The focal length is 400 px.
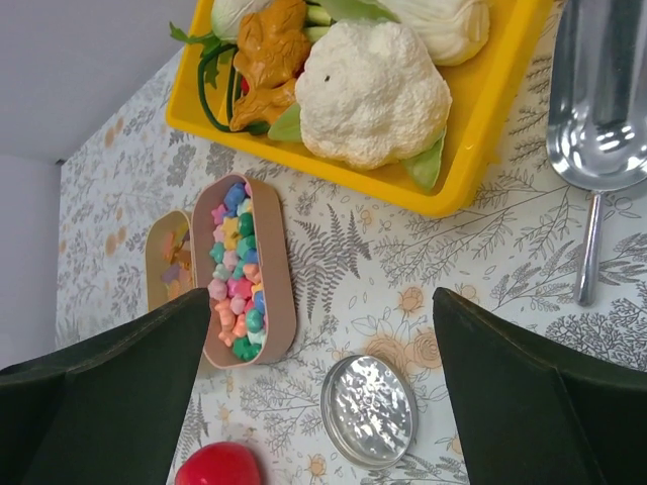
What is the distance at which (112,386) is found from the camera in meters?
0.082

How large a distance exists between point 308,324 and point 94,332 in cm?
47.4

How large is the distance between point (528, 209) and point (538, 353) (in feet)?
0.675

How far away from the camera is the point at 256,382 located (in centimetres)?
40.5

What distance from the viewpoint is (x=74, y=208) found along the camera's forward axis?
0.781m

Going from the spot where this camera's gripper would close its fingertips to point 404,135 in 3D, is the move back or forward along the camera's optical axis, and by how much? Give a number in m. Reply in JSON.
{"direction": "forward", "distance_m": 0.124}

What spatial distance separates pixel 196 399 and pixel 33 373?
43.6 cm

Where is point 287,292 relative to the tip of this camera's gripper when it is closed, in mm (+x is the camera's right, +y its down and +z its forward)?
(-33, 24, 225)

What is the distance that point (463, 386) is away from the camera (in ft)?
0.379

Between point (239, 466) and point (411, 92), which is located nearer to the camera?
point (411, 92)

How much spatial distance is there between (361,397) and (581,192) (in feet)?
0.717

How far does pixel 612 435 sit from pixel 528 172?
242mm

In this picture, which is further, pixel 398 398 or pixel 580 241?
pixel 398 398

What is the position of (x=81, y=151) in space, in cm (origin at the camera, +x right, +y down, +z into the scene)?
(-48.8, -19.3, 79.1)

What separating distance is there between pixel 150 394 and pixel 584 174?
24.2 cm

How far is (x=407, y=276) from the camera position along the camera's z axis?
31.3 centimetres

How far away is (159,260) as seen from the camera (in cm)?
49.0

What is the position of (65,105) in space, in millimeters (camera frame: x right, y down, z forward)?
(-452, -247, 686)

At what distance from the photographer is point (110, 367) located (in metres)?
0.081

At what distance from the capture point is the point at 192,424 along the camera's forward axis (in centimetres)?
46.5

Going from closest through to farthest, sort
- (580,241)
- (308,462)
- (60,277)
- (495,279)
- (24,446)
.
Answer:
(24,446) < (580,241) < (495,279) < (308,462) < (60,277)

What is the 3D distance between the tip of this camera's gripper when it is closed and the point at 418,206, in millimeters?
121

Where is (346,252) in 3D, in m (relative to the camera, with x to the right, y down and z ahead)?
(0.020, 0.004, 0.352)

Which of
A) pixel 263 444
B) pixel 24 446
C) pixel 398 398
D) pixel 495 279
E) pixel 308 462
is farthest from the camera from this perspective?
pixel 263 444

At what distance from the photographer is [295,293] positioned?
1.263 feet

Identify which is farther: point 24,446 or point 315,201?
point 315,201

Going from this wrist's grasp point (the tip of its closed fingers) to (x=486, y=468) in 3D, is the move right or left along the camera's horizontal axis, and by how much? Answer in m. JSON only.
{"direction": "right", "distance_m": 0.043}
